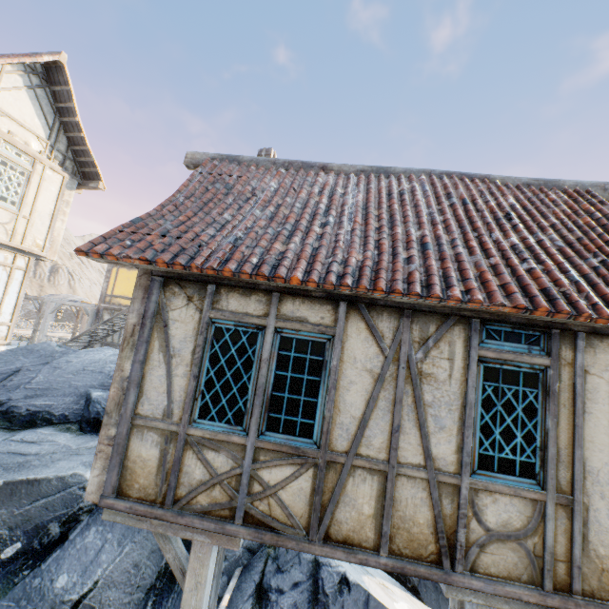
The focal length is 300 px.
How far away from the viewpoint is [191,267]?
3.62m

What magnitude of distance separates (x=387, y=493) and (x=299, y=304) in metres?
2.38

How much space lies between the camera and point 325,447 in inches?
139

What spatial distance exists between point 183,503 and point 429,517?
9.27 feet

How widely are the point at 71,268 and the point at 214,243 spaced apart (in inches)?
3794

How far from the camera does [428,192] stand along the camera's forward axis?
5.43 metres

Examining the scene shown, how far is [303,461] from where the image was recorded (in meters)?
3.55

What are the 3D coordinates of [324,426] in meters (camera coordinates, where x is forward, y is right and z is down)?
(3.58, 0.24, 1.44)

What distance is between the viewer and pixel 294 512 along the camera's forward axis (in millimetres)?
3494

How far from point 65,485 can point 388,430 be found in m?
4.64

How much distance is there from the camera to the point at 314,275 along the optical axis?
11.5 ft

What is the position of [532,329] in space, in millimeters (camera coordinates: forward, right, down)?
(3588, 2685, 297)

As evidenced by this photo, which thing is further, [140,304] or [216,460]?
[140,304]

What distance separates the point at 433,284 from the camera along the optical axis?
3.47 metres

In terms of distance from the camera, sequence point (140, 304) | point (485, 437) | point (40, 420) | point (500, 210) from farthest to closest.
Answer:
point (40, 420) > point (500, 210) > point (140, 304) > point (485, 437)

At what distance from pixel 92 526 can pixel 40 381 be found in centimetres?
314

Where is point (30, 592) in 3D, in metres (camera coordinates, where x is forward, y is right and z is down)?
(3.92, -3.52, 3.71)

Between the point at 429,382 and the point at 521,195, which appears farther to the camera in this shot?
the point at 521,195

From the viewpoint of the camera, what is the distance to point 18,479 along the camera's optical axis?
4.03 metres

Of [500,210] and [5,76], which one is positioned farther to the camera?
[5,76]

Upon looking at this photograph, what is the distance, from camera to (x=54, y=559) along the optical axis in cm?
417

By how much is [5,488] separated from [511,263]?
7.12 meters

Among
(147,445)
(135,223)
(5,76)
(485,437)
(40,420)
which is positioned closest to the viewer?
(485,437)
